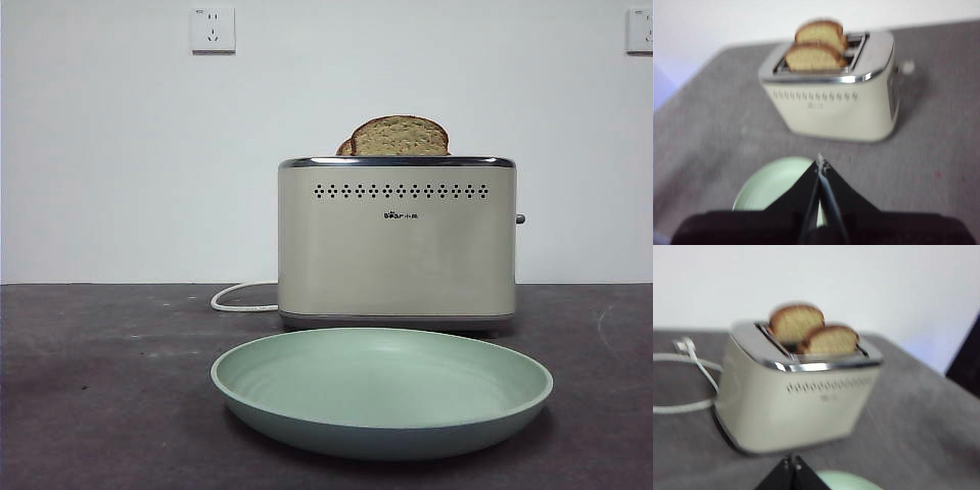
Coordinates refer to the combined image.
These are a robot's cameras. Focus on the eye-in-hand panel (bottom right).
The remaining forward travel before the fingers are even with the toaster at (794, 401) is 13 in.
